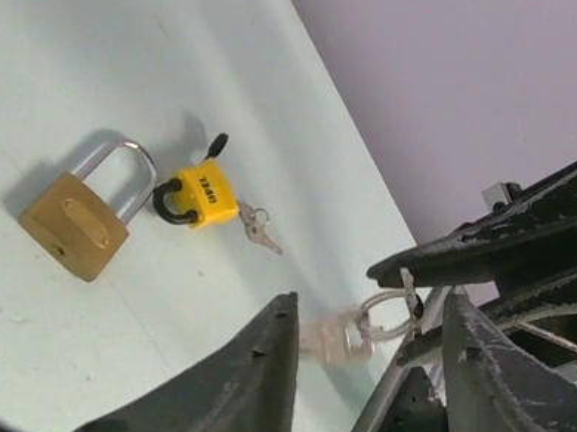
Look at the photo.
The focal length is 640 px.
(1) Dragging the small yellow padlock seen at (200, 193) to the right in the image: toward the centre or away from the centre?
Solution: toward the centre
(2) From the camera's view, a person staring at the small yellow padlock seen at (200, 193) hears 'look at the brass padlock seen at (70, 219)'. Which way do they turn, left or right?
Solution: left
